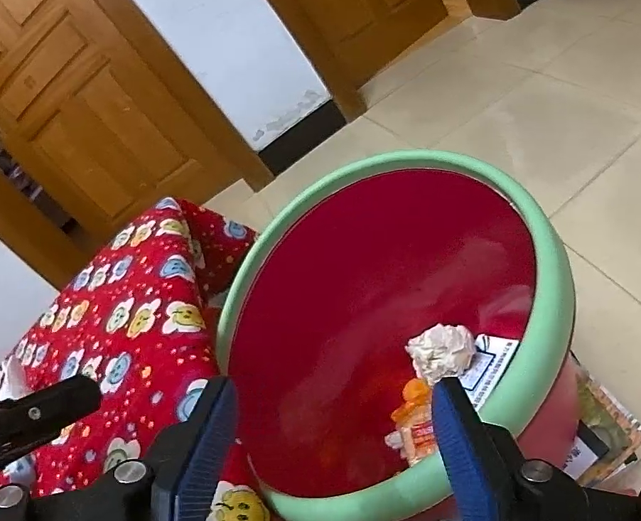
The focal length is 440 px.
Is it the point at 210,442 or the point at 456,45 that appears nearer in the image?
the point at 210,442

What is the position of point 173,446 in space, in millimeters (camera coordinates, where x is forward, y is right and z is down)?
(87, -33, 41)

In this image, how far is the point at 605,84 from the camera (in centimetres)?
102.1

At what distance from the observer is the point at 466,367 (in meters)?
0.398

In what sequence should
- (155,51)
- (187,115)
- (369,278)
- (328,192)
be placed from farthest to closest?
(187,115) → (155,51) → (369,278) → (328,192)

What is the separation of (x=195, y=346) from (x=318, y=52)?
4.780 feet

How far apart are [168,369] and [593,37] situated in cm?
167.5

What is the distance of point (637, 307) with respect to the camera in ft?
2.021

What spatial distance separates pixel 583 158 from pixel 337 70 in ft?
3.188

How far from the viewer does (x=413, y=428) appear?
14.49 inches

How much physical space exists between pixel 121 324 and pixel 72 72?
1571 mm

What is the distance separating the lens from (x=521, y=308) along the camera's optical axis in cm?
37.6

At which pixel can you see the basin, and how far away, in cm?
(550, 276), 17.3 cm

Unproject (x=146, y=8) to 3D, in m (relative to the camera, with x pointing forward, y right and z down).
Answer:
(1.190, -0.581, -0.831)

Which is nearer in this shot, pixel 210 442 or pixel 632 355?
pixel 210 442

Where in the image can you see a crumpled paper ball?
(440, 349)

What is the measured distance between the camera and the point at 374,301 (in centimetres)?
39.5

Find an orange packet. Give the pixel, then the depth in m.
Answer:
(415, 426), 0.370 m

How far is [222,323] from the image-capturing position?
1.046ft

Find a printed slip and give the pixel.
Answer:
(494, 366)

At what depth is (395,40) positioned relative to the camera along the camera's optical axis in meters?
1.847
